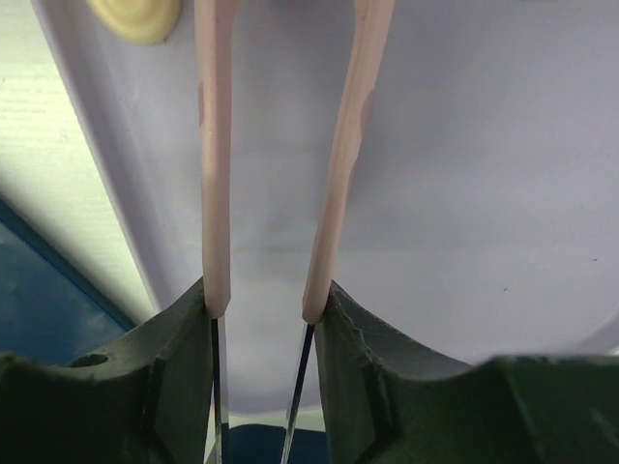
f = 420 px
How far apart, point to point, are the tray near (461,193) and the point at (81,429)? 6.1 inches
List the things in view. Gripper fingers, pale tray, yellowish object, dark blue items
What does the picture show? A gripper with two pale pink fingers is held over a pale, greyish-lilac tray, with a yellowish object near the tray's corner and dark blue items outside it.
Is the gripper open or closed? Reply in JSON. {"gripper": "open"}
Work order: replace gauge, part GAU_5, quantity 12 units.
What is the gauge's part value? GAU_5
